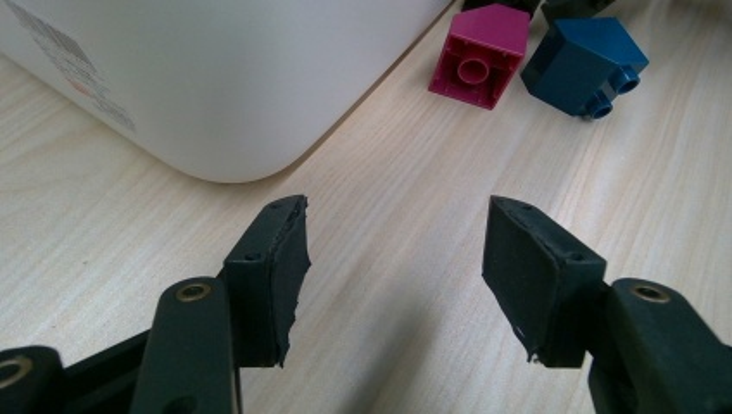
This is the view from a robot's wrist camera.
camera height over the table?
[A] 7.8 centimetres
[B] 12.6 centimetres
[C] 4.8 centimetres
[B]
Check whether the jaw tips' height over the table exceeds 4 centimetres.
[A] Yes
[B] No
[B]
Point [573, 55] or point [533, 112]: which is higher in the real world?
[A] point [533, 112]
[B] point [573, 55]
[B]
